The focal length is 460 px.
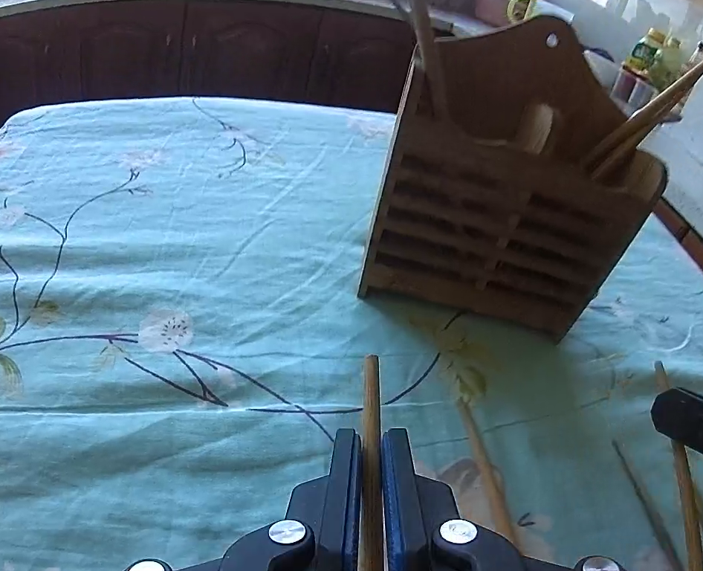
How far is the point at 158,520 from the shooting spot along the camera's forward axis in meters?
0.153

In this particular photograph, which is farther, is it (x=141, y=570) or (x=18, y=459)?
(x=18, y=459)

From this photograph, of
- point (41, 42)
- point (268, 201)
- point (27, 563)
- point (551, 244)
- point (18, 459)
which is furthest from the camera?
point (41, 42)

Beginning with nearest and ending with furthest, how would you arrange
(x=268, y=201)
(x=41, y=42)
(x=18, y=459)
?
(x=18, y=459)
(x=268, y=201)
(x=41, y=42)

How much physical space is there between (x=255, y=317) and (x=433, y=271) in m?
0.102

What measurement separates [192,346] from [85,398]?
61mm

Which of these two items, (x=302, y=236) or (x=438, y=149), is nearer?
(x=438, y=149)

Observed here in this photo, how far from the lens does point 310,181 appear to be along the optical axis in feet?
1.175

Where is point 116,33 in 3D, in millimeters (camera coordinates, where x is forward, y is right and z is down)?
(939, -609, -663)

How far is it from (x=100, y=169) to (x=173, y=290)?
161 mm

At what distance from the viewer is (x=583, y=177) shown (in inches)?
7.97

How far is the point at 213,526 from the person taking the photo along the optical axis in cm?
15.7

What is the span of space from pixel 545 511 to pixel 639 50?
4.404ft

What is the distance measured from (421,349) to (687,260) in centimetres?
42.0

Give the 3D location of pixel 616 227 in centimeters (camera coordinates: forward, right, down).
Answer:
(21.7, 14.2, -3.4)

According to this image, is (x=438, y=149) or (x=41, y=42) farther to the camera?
(x=41, y=42)

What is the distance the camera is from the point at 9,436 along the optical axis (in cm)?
15.7

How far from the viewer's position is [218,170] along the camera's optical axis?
346 millimetres

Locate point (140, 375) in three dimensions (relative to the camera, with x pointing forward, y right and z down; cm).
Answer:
(20.1, -10.2, 4.1)

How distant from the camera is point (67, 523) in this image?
0.140 m

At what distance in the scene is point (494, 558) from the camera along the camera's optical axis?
67 millimetres

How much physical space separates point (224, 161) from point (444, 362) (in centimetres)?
24.2

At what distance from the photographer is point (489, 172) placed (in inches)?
8.21
